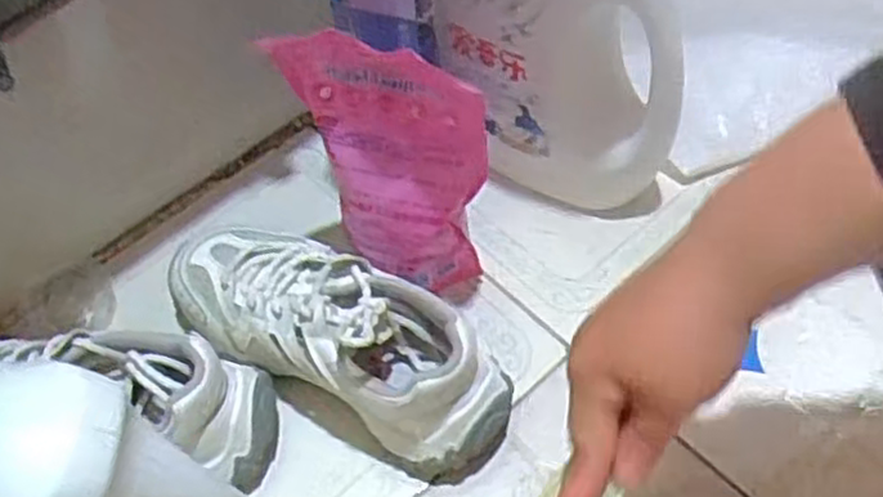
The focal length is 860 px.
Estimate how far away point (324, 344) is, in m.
0.501
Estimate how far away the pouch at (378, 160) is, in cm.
54.2
